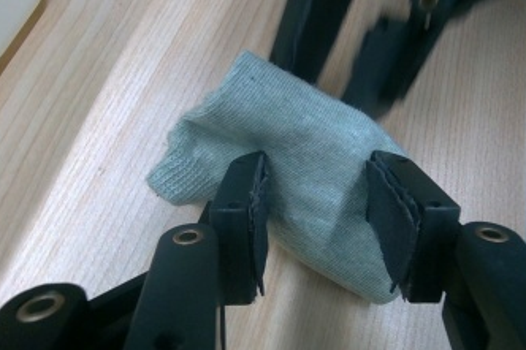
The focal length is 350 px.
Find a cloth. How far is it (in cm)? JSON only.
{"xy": [266, 113], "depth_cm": 8.6}
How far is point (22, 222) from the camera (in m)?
0.122
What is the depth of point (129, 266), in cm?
11.8
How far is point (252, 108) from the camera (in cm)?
8.6
